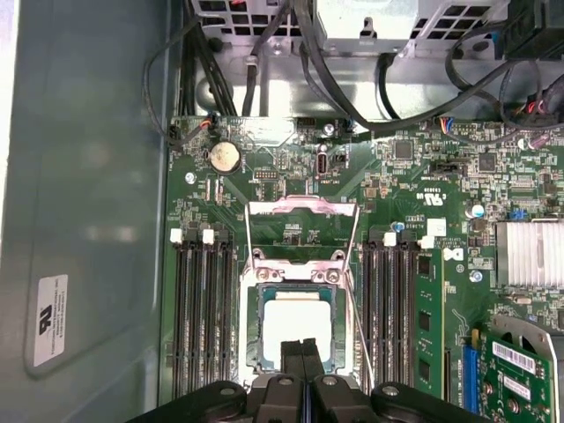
The straight-line distance between the cpu seen at <296, 317> and the spot at pixel <161, 341> is 0.09 meters.
The straight-line distance between the spot at pixel <440, 369> and the spot at pixel <522, 314> is 0.08 meters.
The straight-line distance between the spot at pixel <200, 306> and the spot at pixel <316, 166> is 0.12 meters.
Between the cpu seen at <296, 317> and the spot at pixel <25, 218>, the one that comes first in depth is the spot at pixel <25, 218>.
The spot at pixel <522, 314> is farther from the camera than the spot at pixel <25, 207> by 0.12 meters.
